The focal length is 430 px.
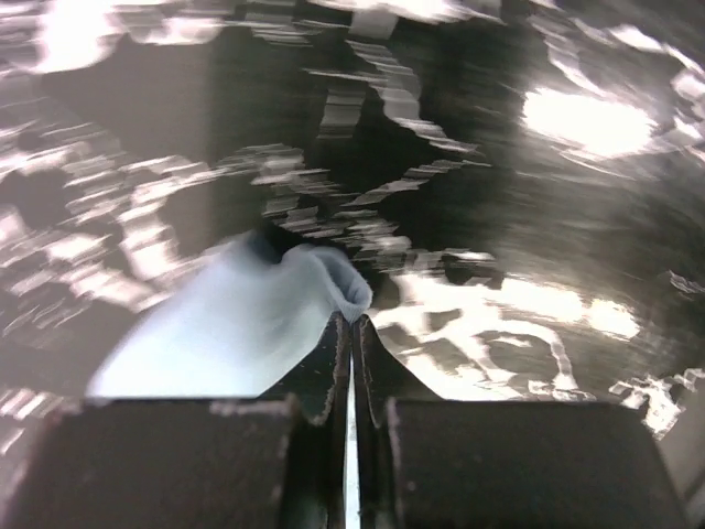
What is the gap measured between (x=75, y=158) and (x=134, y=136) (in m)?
0.032

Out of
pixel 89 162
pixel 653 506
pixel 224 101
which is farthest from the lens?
pixel 89 162

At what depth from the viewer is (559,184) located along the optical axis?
5.14 inches

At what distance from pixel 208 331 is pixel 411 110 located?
4.65 inches

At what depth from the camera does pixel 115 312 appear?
20.1 cm

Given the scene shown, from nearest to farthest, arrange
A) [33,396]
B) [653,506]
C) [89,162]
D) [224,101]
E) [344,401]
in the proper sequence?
[653,506] → [344,401] → [224,101] → [89,162] → [33,396]

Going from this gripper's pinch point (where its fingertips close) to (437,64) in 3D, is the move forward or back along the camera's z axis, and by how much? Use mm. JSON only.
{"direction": "back", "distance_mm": 24}

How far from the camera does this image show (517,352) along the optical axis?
0.158m

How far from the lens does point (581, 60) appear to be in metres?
0.116

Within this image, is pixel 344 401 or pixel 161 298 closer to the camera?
pixel 344 401

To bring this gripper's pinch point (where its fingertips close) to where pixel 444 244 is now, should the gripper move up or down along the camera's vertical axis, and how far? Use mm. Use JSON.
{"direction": "up", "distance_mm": 28}

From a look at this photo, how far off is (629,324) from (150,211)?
0.182m

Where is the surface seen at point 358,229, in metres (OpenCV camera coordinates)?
(0.001, -0.014, 0.153)

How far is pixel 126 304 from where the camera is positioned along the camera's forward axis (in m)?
0.197

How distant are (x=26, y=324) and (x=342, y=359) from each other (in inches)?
8.09

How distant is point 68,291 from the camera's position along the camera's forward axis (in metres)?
0.203

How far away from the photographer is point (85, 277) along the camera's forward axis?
0.196 m

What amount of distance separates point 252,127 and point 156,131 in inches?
1.53

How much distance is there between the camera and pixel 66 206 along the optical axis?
0.182 m

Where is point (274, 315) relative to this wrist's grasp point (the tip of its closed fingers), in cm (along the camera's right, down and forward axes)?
(-3.0, -0.1, 2.0)

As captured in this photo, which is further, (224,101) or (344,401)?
(224,101)

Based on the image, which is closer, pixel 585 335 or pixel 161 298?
pixel 585 335

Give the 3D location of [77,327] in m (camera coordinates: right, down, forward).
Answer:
(-0.139, 0.029, 0.212)

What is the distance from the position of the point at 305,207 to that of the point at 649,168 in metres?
0.108

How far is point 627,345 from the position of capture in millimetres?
147

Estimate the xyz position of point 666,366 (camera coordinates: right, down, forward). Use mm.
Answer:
(107, 33, 147)

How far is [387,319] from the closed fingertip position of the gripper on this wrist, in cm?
2.1
